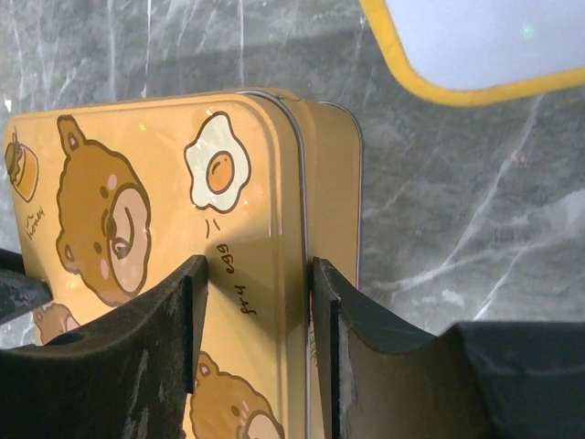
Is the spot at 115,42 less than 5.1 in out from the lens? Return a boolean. false
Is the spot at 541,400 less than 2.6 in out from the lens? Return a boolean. true
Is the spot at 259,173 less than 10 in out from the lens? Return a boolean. true
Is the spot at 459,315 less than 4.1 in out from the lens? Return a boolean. false
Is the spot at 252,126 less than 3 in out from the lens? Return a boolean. false
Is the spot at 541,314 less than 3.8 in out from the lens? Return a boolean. false
